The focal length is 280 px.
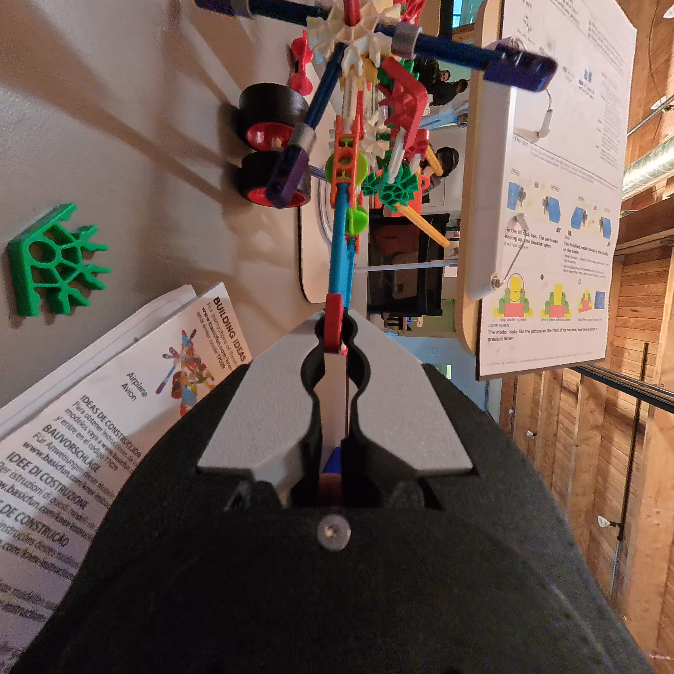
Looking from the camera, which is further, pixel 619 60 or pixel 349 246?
pixel 619 60

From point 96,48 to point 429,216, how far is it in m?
1.266

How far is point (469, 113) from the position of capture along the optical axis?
25.4 cm

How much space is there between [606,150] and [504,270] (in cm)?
24.9

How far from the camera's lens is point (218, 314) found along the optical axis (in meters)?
0.140

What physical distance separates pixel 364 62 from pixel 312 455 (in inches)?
5.88

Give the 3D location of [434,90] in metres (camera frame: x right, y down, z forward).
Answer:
(0.711, -1.800, 2.064)

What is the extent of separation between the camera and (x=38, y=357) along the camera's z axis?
0.290 feet

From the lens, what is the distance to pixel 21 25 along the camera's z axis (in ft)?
0.267

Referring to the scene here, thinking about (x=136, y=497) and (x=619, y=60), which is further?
(x=619, y=60)

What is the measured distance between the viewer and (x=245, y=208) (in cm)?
18.8

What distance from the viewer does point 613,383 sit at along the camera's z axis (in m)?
3.067

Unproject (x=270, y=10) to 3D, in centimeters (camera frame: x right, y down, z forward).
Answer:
(-2.7, -13.5, 11.6)

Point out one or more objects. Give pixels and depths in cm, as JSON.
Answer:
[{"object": "table", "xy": [127, 109], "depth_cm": 11.2}]

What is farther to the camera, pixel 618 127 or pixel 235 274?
pixel 618 127

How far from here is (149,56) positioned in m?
0.119

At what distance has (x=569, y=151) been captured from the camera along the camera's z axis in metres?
0.317

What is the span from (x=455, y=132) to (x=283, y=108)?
4781 mm
